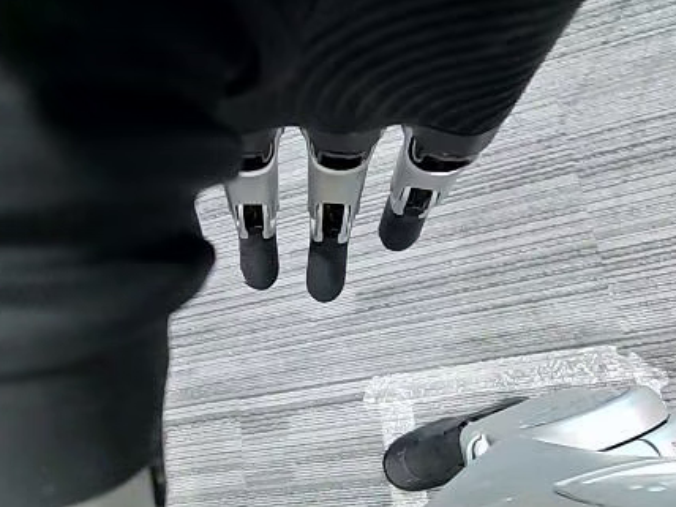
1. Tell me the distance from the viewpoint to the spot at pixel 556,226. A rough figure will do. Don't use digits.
Fifty-seven centimetres
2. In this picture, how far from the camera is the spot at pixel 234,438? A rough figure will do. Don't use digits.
Fifty-nine centimetres
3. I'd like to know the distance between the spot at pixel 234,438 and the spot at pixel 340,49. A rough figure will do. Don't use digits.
Sixty centimetres
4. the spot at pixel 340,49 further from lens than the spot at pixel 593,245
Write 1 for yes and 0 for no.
0
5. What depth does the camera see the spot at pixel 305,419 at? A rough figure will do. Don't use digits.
Fifty-seven centimetres
